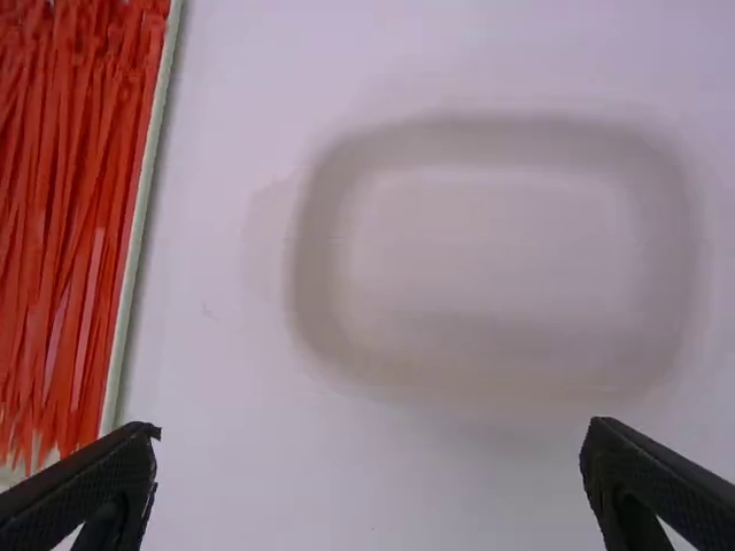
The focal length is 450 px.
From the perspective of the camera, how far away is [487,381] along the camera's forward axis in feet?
0.767

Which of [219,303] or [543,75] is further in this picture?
[219,303]

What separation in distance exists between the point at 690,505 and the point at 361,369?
196 mm

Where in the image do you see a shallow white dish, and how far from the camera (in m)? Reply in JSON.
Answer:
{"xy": [494, 264], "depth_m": 0.240}

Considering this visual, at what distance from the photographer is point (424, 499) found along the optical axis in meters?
0.236

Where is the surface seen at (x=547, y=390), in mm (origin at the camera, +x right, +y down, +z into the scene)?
(89, 55, 225)

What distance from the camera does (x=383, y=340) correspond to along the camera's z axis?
0.823 feet

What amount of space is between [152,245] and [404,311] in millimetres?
178

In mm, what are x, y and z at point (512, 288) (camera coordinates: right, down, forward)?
(75, 4, 236)

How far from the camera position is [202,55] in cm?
31.0

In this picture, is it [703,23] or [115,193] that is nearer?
[703,23]

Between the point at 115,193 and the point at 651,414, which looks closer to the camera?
the point at 651,414

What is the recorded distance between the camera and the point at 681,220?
0.713 ft

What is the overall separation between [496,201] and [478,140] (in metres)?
0.037

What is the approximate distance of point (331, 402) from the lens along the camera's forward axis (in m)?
0.256

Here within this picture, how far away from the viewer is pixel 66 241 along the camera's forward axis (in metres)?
0.306

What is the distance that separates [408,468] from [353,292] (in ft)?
0.330

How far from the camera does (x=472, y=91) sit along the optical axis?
0.257m
